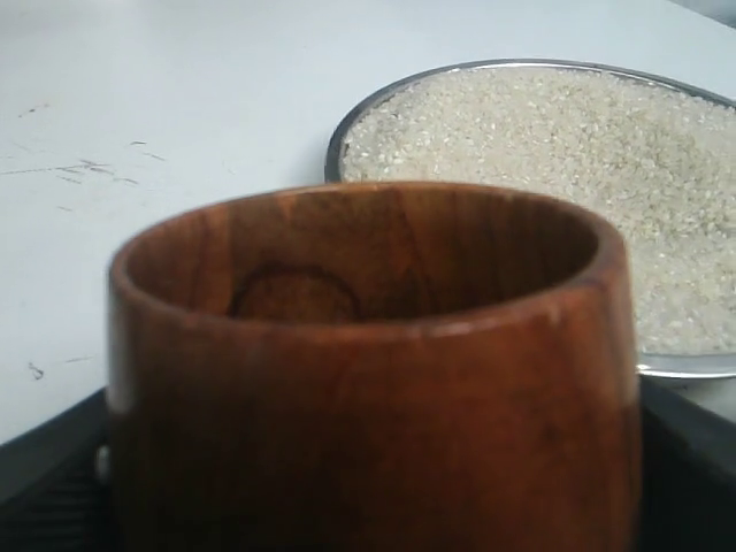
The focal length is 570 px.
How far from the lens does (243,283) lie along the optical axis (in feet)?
0.383

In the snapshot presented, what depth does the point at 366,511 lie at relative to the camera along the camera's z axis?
6.2 cm

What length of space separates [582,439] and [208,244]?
0.244 ft

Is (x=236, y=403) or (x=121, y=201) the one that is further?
(x=121, y=201)

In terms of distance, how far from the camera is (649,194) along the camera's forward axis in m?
0.262

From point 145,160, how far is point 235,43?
0.587 ft

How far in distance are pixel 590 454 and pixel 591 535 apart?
0.011 m

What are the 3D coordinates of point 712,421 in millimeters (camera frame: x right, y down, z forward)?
(49, 24, 81)

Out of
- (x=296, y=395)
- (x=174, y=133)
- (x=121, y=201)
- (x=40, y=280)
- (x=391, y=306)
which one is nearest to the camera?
(x=296, y=395)

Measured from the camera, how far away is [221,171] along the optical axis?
318 millimetres

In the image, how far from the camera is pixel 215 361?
2.46 inches

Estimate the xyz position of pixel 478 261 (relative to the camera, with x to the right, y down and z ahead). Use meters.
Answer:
(0.023, 0.002, 0.120)

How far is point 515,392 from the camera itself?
2.51 inches

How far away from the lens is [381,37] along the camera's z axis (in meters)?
0.475

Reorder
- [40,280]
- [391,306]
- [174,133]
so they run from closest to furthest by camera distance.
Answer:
[391,306] < [40,280] < [174,133]

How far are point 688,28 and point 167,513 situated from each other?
572 millimetres

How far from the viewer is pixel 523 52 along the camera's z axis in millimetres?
453

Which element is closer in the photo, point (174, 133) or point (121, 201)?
point (121, 201)

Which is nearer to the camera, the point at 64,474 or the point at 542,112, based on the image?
the point at 64,474

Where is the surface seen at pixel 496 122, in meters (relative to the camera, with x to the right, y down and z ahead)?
(0.063, -0.064, 0.278)

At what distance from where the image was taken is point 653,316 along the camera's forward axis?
19.4 cm

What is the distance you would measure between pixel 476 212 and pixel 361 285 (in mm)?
30

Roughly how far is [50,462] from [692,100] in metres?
0.338
